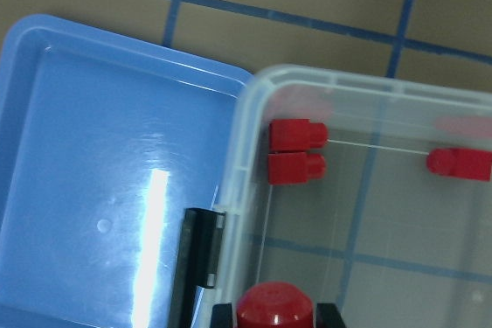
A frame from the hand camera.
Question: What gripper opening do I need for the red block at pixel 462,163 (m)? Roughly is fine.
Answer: I'd estimate 0.03 meters.

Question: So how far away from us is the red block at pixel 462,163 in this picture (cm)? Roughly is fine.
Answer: 40 centimeters, roughly.

